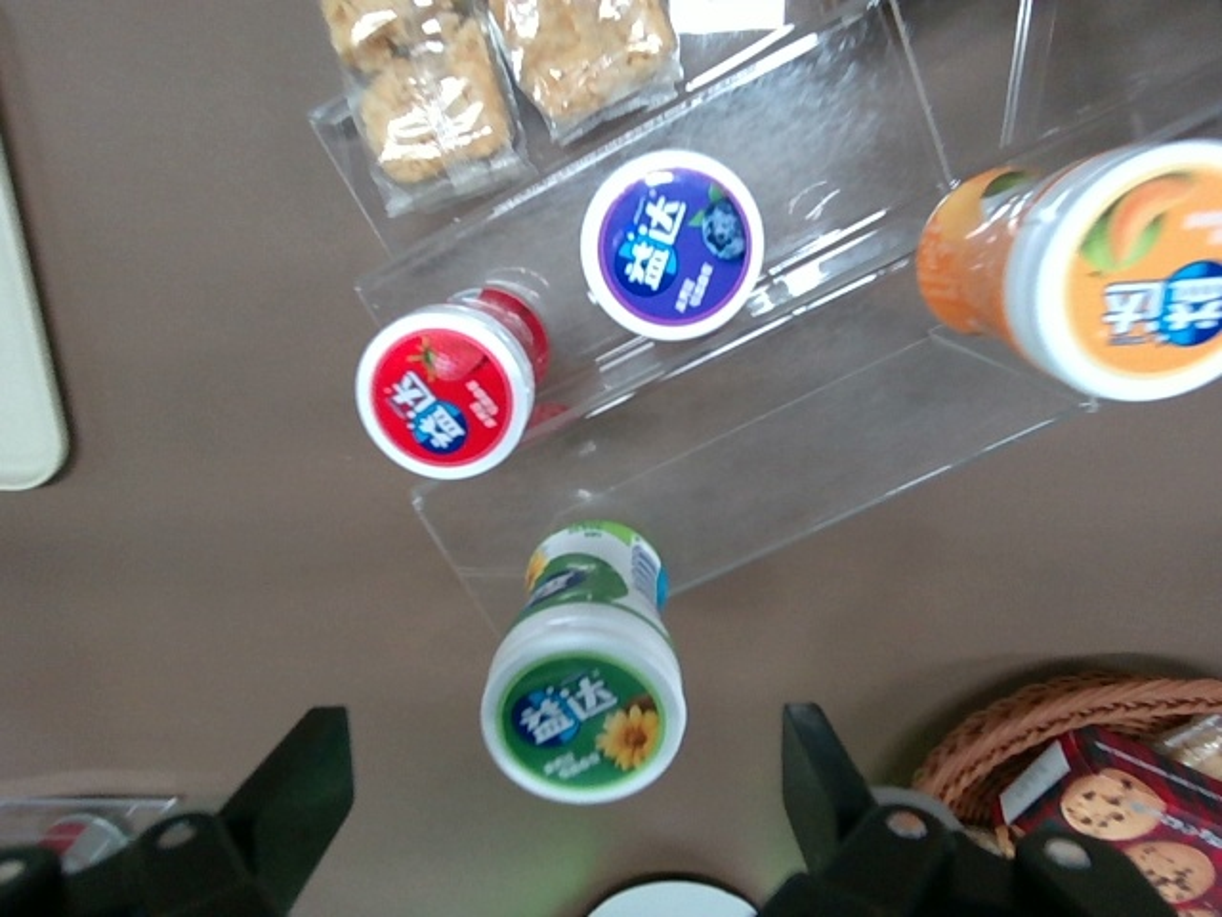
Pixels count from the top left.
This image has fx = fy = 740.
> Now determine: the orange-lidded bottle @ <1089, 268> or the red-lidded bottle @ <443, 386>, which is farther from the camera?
The red-lidded bottle
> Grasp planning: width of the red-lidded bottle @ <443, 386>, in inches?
Approx. 2.1 inches
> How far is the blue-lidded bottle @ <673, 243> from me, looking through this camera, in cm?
Approx. 21.6 centimetres
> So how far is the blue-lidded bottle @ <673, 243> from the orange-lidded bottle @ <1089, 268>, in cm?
Approx. 10.6 centimetres
